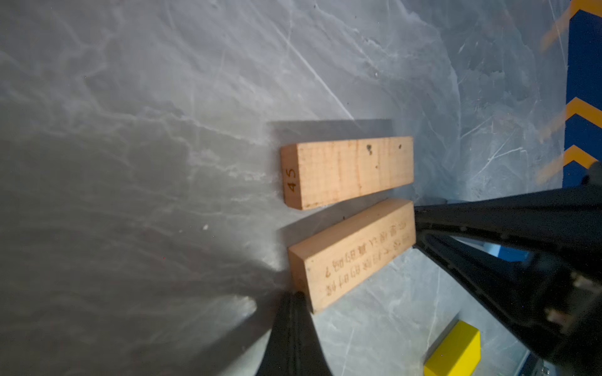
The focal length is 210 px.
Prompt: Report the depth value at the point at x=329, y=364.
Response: 12 cm

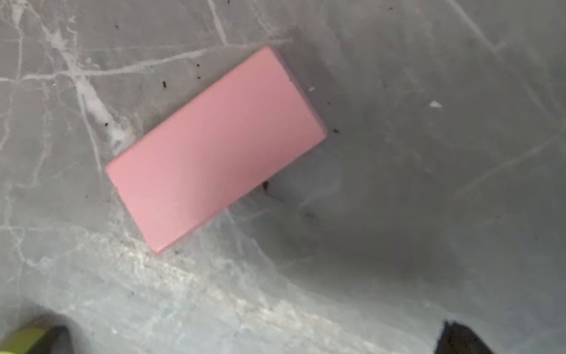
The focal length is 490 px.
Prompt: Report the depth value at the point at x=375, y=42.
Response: 14 cm

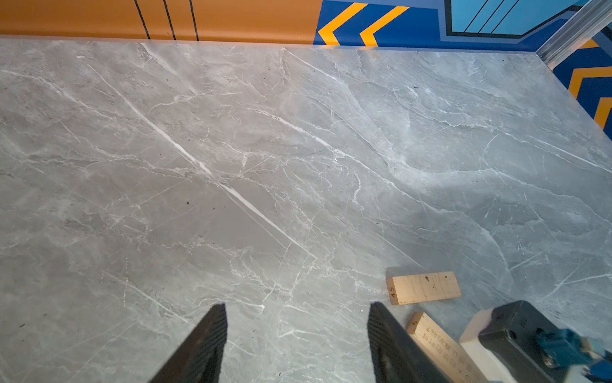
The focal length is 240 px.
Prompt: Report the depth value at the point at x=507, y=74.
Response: 49 cm

